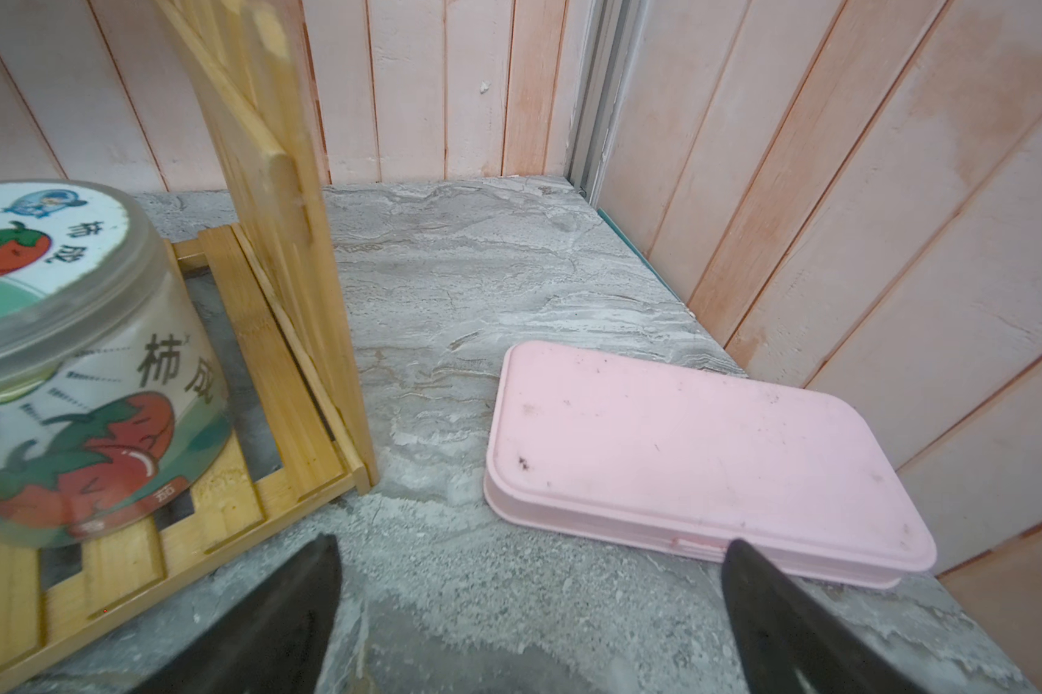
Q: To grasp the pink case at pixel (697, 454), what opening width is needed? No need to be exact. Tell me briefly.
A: 10 cm
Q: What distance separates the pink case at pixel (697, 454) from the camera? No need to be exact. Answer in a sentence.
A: I'd estimate 20 cm.
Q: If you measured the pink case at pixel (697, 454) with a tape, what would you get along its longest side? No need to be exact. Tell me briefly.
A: 21 cm or so.
